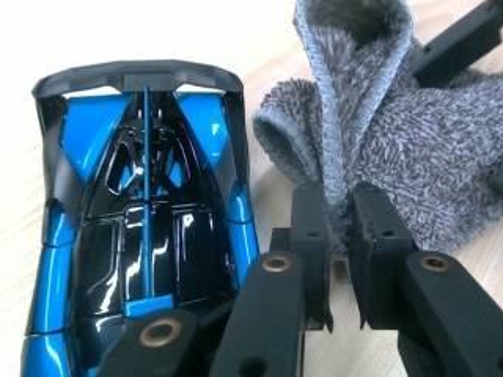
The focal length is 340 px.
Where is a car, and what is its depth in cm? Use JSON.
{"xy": [150, 239], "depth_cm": 9.6}
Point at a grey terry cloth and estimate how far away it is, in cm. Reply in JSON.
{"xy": [352, 128], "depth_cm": 10.1}
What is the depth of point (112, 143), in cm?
11.0
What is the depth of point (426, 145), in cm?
11.3
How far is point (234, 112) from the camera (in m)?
0.125
